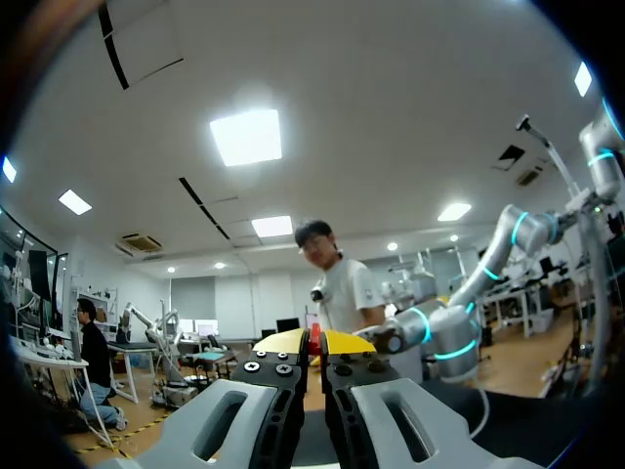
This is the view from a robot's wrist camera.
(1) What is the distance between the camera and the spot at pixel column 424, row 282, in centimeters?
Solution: It's roughly 216 centimeters from the lens.
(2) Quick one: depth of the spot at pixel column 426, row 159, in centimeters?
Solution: Somewhere near 222 centimeters.
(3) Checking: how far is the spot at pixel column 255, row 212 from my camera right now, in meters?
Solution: Looks like 2.82 meters.
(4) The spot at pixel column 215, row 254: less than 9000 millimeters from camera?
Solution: yep
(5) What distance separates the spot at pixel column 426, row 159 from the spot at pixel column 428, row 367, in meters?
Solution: 2.50 meters or so.
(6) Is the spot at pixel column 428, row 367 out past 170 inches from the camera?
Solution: nope
